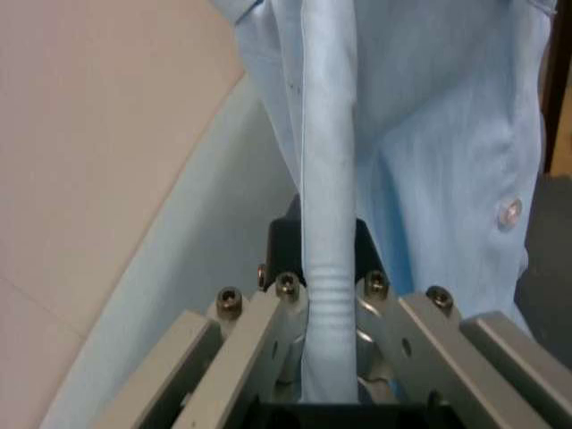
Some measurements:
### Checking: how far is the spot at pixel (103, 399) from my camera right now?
41.2 cm.

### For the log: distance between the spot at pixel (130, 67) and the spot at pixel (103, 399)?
45.5 cm.

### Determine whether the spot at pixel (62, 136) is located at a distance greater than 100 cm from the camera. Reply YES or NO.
NO.

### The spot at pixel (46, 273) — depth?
45.0 cm.

